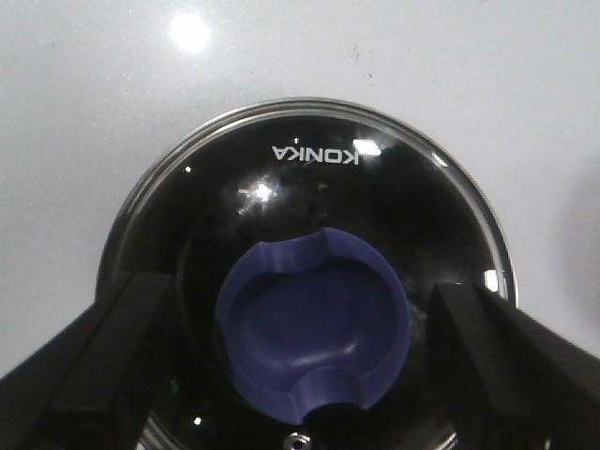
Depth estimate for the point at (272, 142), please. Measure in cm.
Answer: Around 19.0 centimeters.
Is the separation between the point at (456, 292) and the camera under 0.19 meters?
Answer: Yes.
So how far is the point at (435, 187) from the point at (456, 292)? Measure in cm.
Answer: They're about 9.7 centimeters apart.
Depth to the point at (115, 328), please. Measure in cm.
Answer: Somewhere near 8.4 centimeters.
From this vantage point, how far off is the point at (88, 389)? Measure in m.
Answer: The point at (88, 389) sits about 0.070 meters away.
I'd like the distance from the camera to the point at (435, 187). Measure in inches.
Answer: About 7.6 inches.
